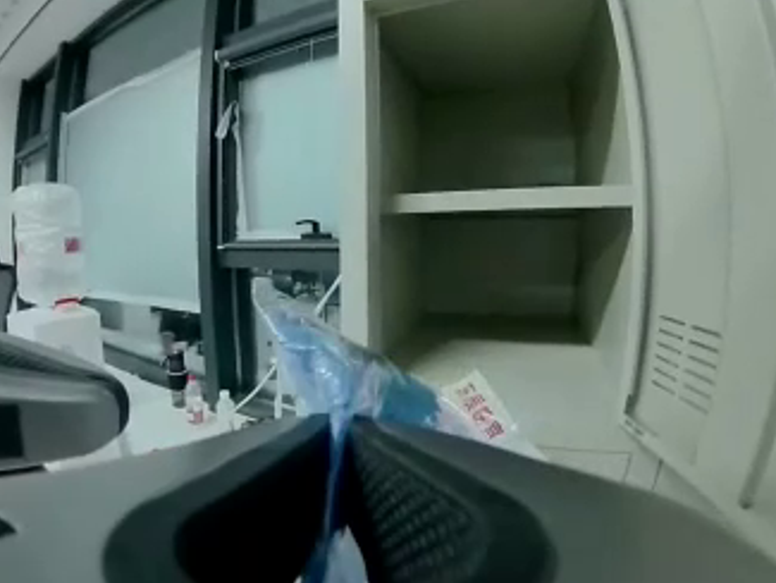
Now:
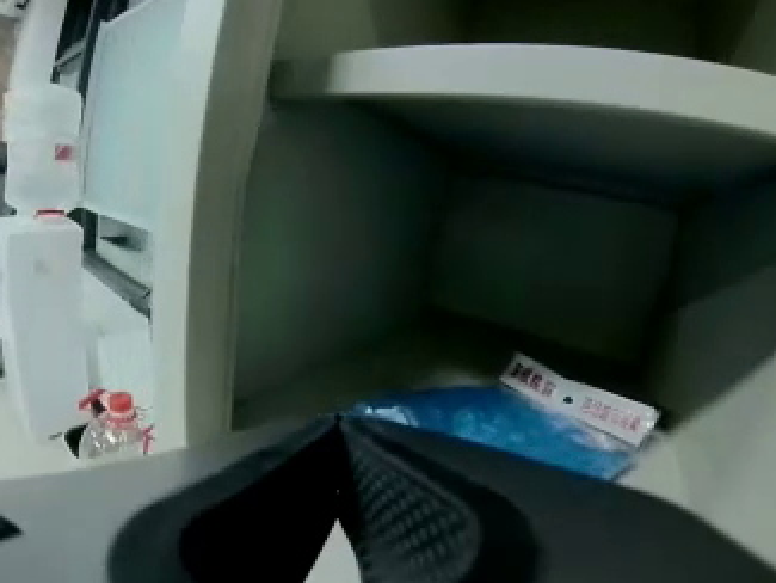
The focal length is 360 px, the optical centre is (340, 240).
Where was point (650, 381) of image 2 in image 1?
[579, 322]
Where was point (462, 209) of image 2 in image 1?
[438, 243]
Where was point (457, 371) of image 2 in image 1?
[462, 339]
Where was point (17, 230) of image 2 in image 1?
[41, 321]
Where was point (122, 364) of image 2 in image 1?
[153, 432]
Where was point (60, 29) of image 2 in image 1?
[16, 123]
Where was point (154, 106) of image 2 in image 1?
[135, 190]
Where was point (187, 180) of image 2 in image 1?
[361, 261]
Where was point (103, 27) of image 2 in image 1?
[65, 119]
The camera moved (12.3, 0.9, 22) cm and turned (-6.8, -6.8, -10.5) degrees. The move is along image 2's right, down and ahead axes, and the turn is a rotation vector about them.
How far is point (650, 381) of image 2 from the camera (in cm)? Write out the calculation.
Match in image 1: (579, 322)
Lens distortion: too large to triangulate
Depth ≈ 29.9 cm
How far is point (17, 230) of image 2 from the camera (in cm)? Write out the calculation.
Match in image 1: (41, 321)
Lens distortion: too large to triangulate
Depth ≈ 96.8 cm
